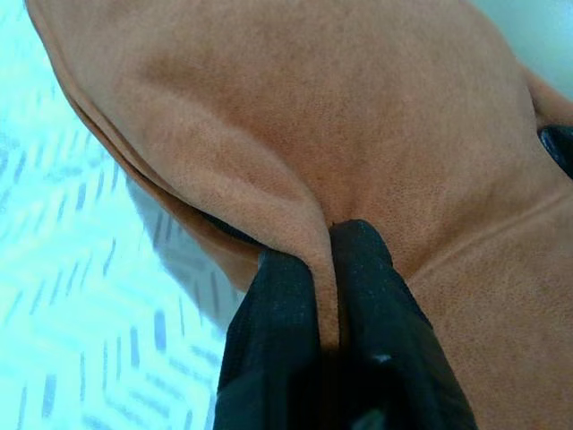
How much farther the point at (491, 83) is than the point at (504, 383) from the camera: 3.5cm.
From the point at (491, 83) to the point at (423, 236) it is 6.7cm.
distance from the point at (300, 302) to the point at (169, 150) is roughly 5.1cm
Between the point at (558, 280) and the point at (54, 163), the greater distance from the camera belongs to the point at (54, 163).
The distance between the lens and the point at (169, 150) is 8.8cm.
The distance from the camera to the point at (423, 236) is 10.2cm.
